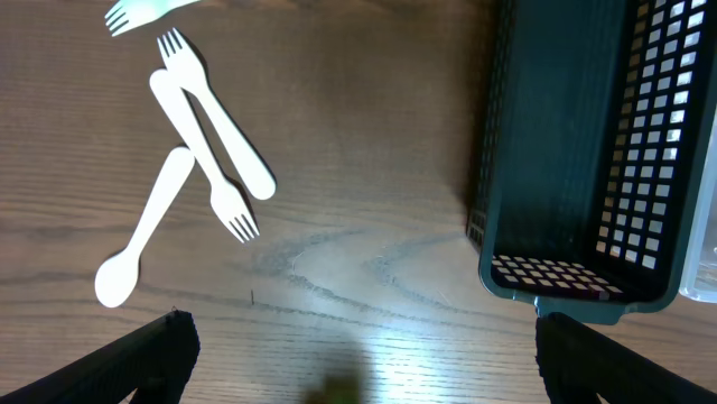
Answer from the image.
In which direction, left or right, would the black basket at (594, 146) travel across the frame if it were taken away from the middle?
right
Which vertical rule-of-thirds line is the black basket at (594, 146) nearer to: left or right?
right
